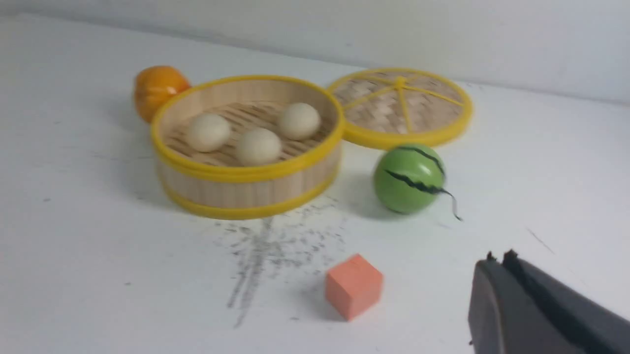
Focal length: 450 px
[request] Does point 430,19 or point 272,289 sit farther from the camera?
(A) point 430,19 (B) point 272,289
[reply] A
[request] Does point 321,270 or point 224,31 sit farther from the camera?
(A) point 321,270 (B) point 224,31
[reply] B
[request] Does point 141,153 or point 55,57 sit farther from the camera?
(A) point 141,153 (B) point 55,57
[reply] B
